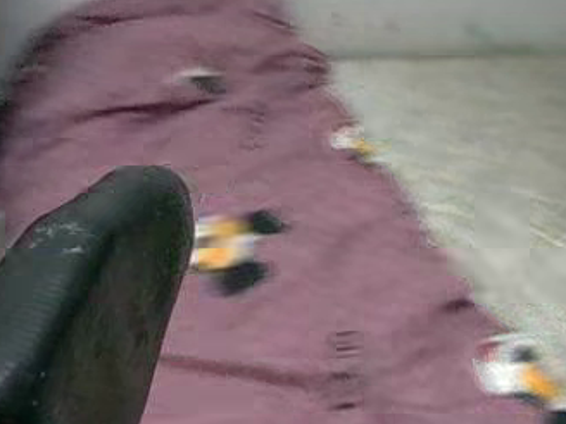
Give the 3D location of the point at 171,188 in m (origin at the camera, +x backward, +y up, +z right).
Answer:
(-0.101, 0.003, -0.015)

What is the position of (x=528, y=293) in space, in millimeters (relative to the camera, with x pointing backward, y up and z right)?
(-693, -83, 248)

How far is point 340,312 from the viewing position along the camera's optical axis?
0.636 m

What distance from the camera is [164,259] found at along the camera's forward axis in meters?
0.097

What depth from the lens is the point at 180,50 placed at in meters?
1.127

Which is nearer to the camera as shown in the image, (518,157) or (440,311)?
(440,311)

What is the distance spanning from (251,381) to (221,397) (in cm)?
2.6

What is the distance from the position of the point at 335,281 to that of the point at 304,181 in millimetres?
205

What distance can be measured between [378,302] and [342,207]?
7.24 inches

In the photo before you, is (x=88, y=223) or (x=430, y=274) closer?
(x=88, y=223)

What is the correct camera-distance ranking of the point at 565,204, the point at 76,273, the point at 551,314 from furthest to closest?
the point at 565,204, the point at 551,314, the point at 76,273

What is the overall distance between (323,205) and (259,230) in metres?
0.088

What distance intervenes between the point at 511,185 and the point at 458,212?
0.118 m

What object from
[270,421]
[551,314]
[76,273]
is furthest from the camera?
[551,314]

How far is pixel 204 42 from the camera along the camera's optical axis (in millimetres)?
1155

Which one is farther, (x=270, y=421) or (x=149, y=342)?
(x=270, y=421)

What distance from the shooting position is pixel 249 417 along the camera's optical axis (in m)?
0.534

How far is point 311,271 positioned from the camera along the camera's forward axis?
0.697 metres

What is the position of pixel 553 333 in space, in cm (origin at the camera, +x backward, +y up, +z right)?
(-63.8, -11.4, 25.1)

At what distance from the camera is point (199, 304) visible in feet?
2.158

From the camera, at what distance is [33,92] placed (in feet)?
3.516

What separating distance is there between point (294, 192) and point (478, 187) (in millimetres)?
251

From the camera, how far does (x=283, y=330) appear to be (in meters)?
0.619
